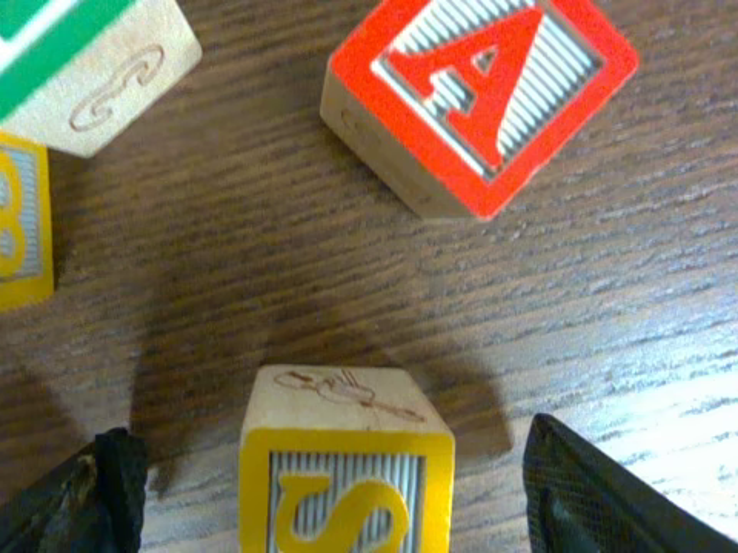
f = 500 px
Q: What's the image-vertical offset of the green-faced cube located at [56, 45] from the gripper's line in the wrist camera (millimetres)? Count up as positive.
A: 71
Q: Determine the left-right offset of the green-faced cube located at [56, 45] from the fingertips. Answer in millimetres. Count right as positive.
A: -33
